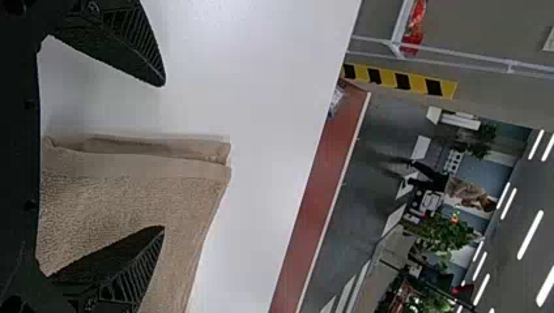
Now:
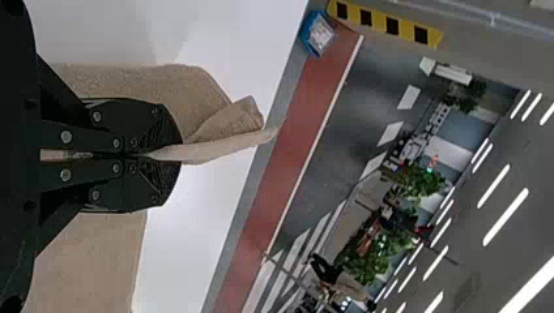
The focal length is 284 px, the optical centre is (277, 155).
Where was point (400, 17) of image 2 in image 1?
[409, 72]
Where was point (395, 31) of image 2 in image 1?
[406, 86]
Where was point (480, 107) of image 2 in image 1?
[493, 151]
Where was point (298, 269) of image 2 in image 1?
out of view
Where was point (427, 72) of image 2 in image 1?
[435, 121]
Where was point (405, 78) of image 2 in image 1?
[415, 129]
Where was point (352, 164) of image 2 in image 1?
[372, 221]
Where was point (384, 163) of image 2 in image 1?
[405, 216]
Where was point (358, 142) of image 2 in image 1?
[376, 197]
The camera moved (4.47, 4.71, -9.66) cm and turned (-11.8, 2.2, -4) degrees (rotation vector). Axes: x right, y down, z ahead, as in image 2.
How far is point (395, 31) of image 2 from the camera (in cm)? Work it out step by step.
Same point in image 1: (406, 86)
Lens distortion: small
Without the rotation = (406, 86) rotated by (11.8, -2.2, 4) degrees = (409, 31)
Disparity in x = 409 - 395 = 14 px
Pixels from centre = 409 - 277 = 132 px
Depth = (focal length * move right - pixels from centre * move ahead) / disparity = (284 * 4.47 - 132 * (-9.66)) / 14 = (1269.48 - (-1275.12)) / 14 = 2544.6 / 14 = 181.8 cm
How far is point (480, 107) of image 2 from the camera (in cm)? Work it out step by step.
Same point in image 1: (493, 151)
Lens distortion: small
Without the rotation = (493, 151) rotated by (11.8, -2.2, 4) degrees = (482, 107)
Disparity in x = 482 - 480 = 2 px, too small to triangulate
Depth ~ 1131.6 cm
